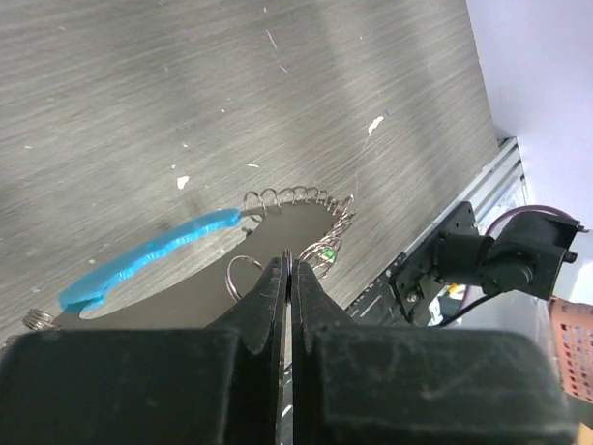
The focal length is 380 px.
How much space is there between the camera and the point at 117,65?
0.253 meters

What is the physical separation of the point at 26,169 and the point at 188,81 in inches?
4.96

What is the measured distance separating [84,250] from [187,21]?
18.3 centimetres

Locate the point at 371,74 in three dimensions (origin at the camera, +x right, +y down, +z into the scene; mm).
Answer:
(83, -163, 419)

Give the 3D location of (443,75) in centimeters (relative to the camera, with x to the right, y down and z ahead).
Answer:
(20.0, -19.9, 51.4)

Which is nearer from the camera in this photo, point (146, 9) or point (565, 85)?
point (146, 9)

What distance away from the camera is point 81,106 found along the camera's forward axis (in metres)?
0.240

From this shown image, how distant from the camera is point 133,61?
26.0cm

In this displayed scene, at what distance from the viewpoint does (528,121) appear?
636 millimetres

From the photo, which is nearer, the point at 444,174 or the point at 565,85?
the point at 444,174

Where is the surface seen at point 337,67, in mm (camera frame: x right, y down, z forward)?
(41, -158, 385)

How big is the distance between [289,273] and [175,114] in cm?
20.2

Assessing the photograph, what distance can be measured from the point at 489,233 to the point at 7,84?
19.73 inches

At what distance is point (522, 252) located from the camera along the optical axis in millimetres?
386

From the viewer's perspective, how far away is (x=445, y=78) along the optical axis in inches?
20.30

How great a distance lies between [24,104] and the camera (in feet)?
0.726

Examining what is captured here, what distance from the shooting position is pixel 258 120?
32.6cm

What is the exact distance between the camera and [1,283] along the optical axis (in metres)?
0.215

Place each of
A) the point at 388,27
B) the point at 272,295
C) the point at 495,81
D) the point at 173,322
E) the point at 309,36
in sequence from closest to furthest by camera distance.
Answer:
the point at 272,295 → the point at 173,322 → the point at 309,36 → the point at 388,27 → the point at 495,81

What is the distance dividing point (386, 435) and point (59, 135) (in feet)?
0.870

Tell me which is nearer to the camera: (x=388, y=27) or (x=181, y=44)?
(x=181, y=44)

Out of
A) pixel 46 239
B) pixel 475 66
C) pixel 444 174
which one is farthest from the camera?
pixel 475 66

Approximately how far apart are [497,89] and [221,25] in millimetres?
527
